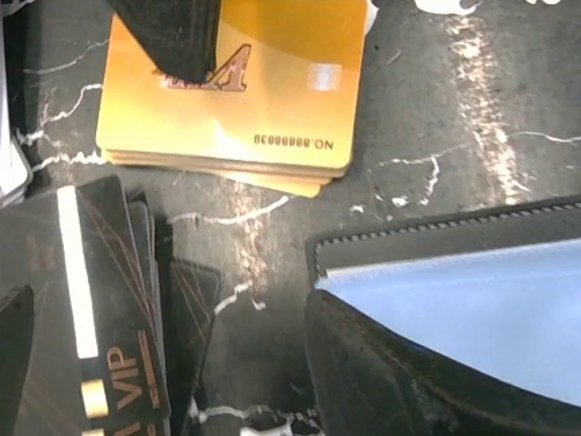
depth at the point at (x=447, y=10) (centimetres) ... 20.6
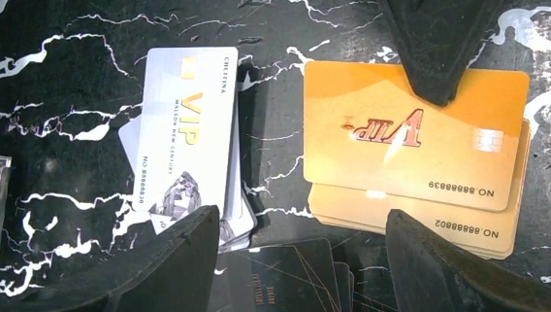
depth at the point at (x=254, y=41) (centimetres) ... 22.8
